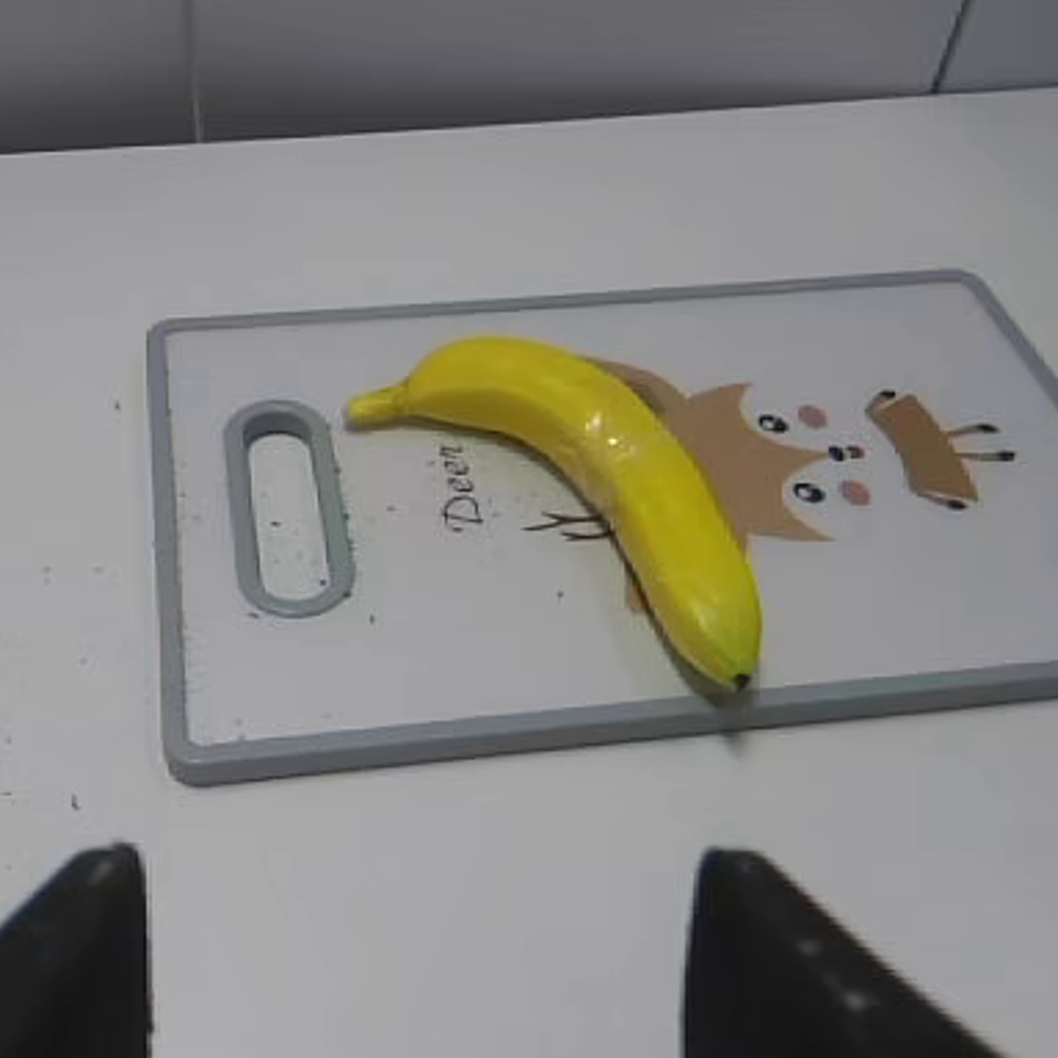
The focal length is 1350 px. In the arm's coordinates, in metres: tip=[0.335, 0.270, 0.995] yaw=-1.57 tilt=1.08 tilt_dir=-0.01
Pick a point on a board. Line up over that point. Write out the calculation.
Board: pixel (1048, 603)
Spot straight below the gripper: below the picture
Error right in the picture ≈ 0.224 m
Error up in the picture ≈ 0.243 m
Picture right, in the arm's axes = (cos(yaw), sin(yaw)) = (cos(-1.57), sin(-1.57)) = (0.001, -1.000)
Picture up, in the arm's axes = (-sin(yaw), cos(yaw)) = (1.000, 0.001)
Move = error right * picture right + error up * picture up = 0.224 * (0.001, -1.000) + 0.243 * (1.000, 0.001) = (0.243, -0.224) m
New position = tip + move = (0.335, 0.270) + (0.243, -0.224) = (0.578, 0.046) m
Distance to move = sqrt(0.243^2 + (-0.224)^2) = 0.330 m
Lined up before moving (within 0.02 m)? 0.330 >= 0.02, so no
